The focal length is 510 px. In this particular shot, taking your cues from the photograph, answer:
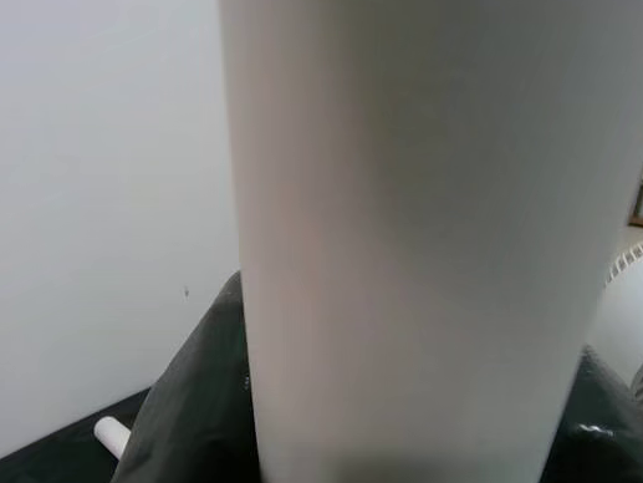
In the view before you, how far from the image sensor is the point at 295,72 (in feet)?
0.16

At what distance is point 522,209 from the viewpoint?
0.166 ft

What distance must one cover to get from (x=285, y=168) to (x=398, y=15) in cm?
1.9

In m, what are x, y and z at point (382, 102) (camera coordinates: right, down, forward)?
(0.006, -0.013, 0.048)

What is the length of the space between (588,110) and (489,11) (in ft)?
0.04

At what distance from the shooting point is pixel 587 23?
0.04 metres

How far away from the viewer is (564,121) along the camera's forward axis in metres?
0.05

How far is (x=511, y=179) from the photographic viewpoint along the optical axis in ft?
0.16

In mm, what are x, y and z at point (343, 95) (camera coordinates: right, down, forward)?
(2, -14, 48)

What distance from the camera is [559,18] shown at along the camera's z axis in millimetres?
44

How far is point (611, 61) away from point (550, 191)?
0.01 meters

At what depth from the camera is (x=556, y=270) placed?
0.05 meters

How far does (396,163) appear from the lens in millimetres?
49

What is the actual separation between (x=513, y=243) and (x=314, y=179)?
0.02 m

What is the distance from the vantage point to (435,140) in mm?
48

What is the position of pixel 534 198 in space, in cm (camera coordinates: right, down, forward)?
(2.1, -0.4, 5.0)

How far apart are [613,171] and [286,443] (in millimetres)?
46
